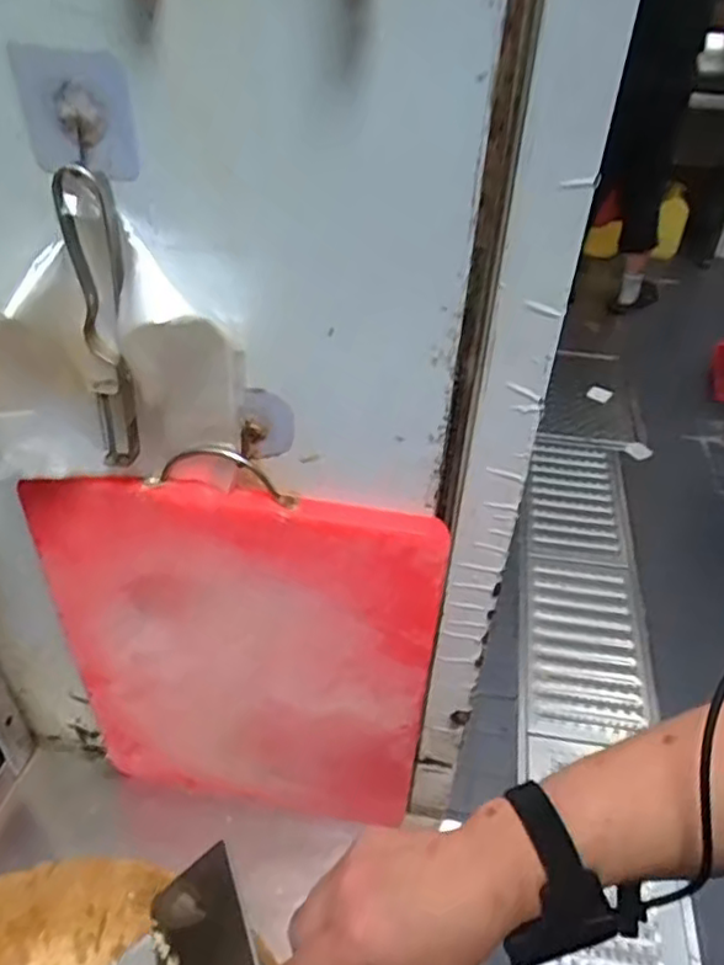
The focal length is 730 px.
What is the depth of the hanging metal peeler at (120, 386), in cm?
41.1
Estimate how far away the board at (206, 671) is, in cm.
58.5
